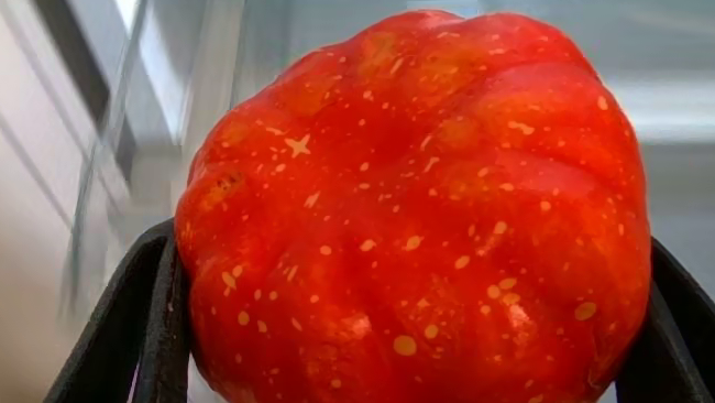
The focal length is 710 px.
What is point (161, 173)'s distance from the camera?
1.657 ft

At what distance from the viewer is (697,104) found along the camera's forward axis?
19.07 inches

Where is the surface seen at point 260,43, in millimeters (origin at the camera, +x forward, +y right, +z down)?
(491, -67, -106)

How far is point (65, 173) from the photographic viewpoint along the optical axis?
0.601 metres

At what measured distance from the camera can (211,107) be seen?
1.650ft

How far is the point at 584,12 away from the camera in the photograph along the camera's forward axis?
1.559 ft

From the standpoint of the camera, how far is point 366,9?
0.496m

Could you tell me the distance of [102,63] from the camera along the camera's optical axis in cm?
47.5

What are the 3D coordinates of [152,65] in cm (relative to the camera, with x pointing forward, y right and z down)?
(48.2, -13.8, -9.0)

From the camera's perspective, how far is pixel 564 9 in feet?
1.561

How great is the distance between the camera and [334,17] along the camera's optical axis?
499 millimetres
